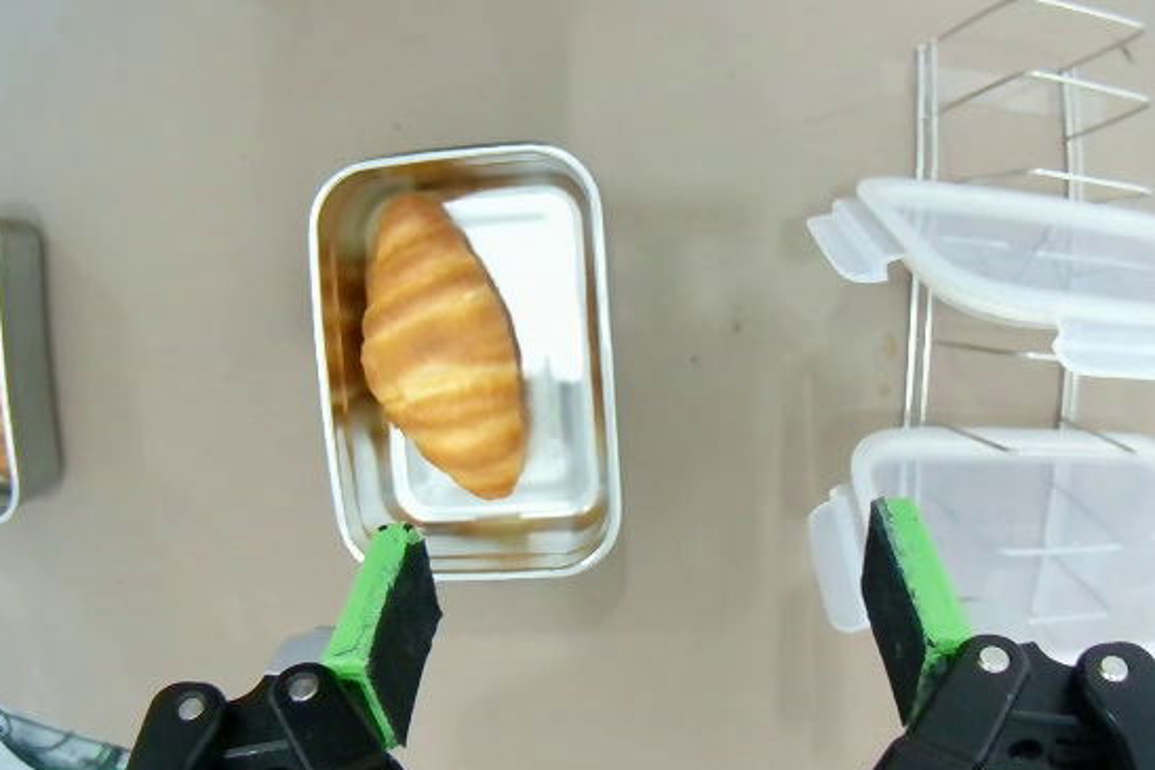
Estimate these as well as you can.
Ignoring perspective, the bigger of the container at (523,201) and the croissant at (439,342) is the container.
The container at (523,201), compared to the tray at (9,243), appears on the right side in the image.
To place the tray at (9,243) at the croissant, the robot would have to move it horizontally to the right in the image.
